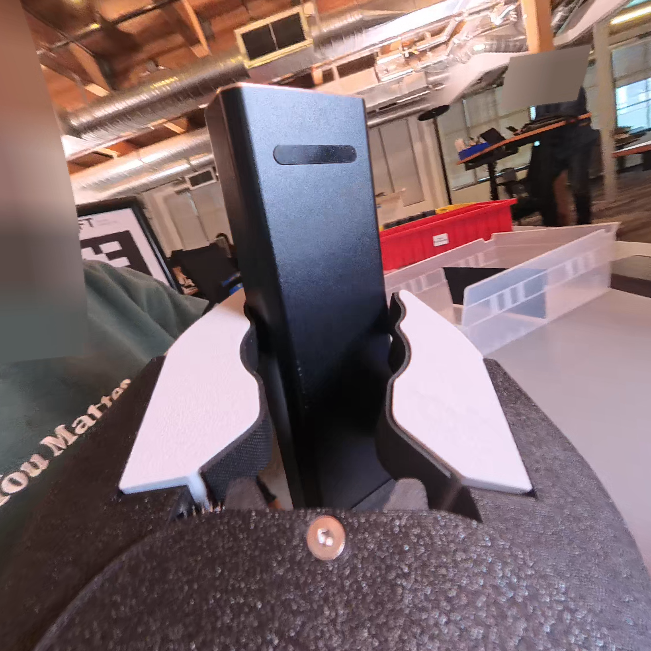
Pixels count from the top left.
I'm checking: point (62, 70) further than 90 in from the camera? Answer yes or no. Answer: yes
Checking: how far is point (120, 450) from my camera right now? Answer in inches. Roughly is fine. Answer: 3 in
the camera and point (608, 13) more than 72 in apart? Answer yes or no. Answer: yes
Which of the two, point (220, 377) or point (364, 181), is further from the camera? Answer: point (364, 181)
Less than 2 in between the lens and the black hub near (300, 220)? Answer yes or no. Answer: no
